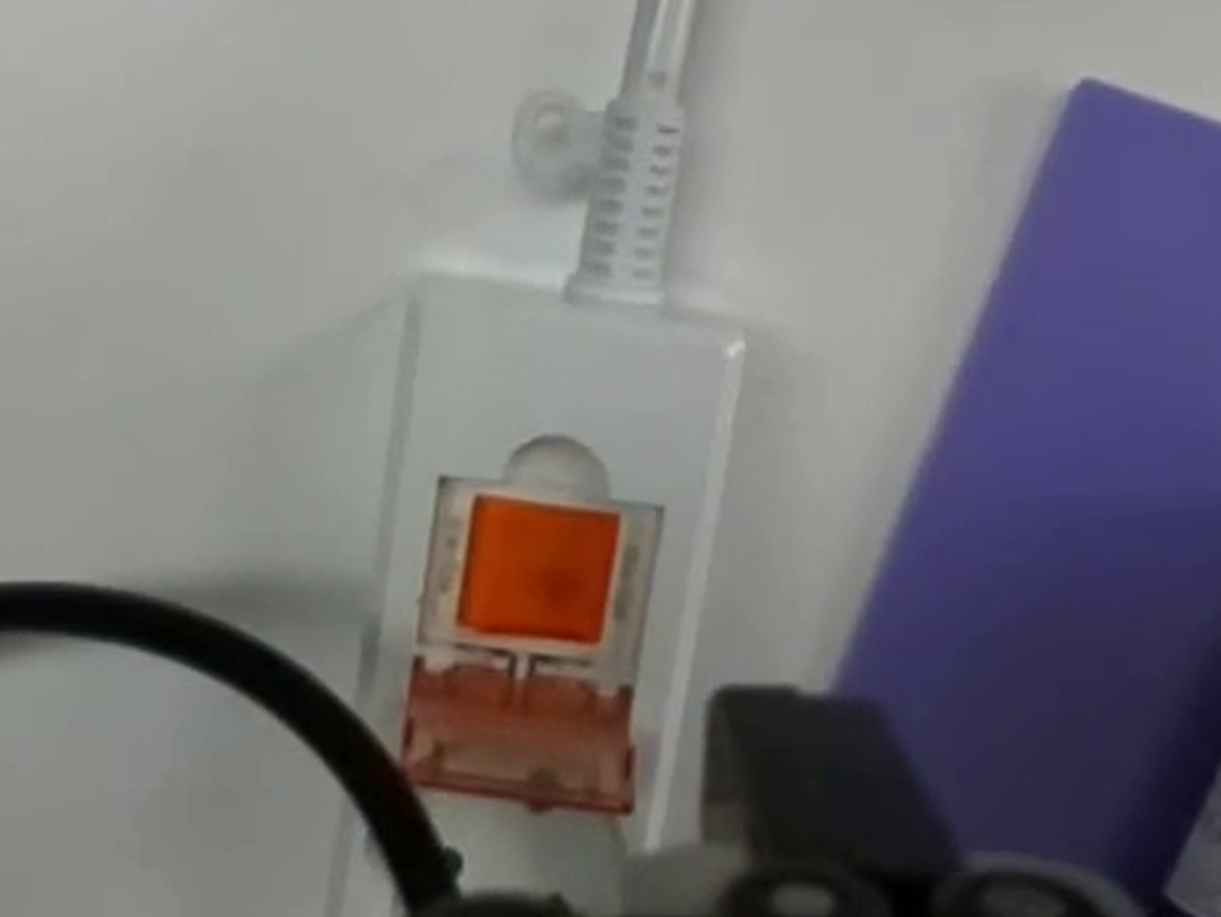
Query: Confirm or deny: the orange switch located at [545, 548] is wider than 5 centimeters. True or false?
Result: False
Query: What's the camera depth reading for the orange switch located at [545, 548]?
Result: 28.2 centimeters
